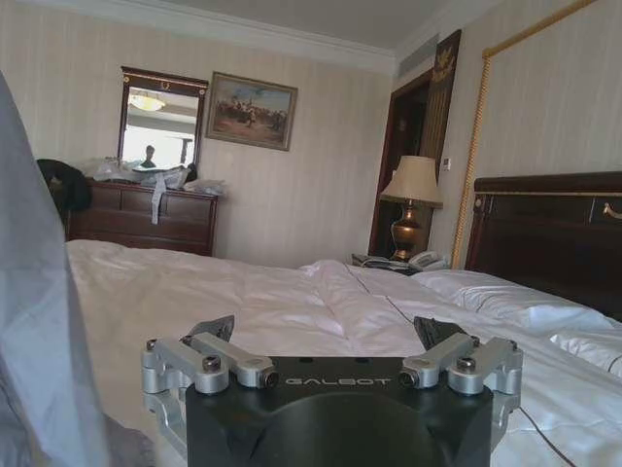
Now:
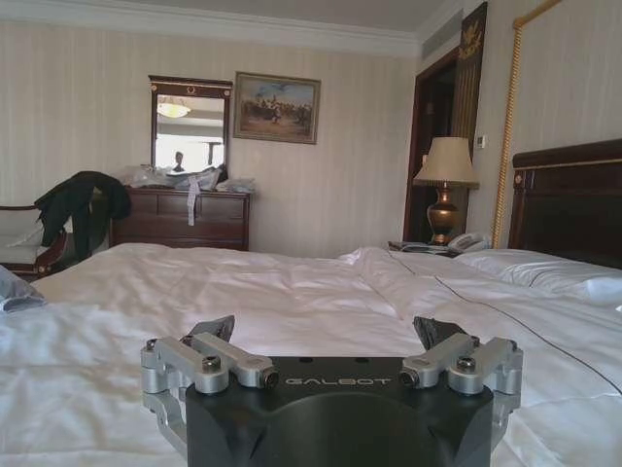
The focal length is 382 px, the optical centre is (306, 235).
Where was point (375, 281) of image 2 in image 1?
[328, 297]
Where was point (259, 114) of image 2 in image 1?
[234, 116]
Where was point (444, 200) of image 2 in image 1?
[408, 217]
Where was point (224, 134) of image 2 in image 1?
[196, 133]
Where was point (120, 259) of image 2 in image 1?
[71, 257]
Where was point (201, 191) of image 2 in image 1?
[167, 189]
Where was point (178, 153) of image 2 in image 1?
[149, 147]
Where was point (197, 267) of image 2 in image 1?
[150, 270]
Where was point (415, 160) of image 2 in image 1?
[385, 175]
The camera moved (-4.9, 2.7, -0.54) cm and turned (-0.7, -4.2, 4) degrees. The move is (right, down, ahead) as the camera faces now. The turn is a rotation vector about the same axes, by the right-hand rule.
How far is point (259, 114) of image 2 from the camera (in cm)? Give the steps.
In image 1: (234, 116)
Lens distortion: small
With the camera's turn undone = (234, 116) rotated by (0.7, 4.2, -4) degrees = (254, 117)
Shift in x = 254 - 259 = -5 px, too small to triangulate
Depth: about 366.9 cm
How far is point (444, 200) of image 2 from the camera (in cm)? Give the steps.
In image 1: (408, 217)
Lens distortion: small
With the camera's turn undone = (408, 217) rotated by (0.7, 4.2, -4) degrees = (437, 204)
Shift in x = 437 - 444 = -7 px, too small to triangulate
Depth: about 260.2 cm
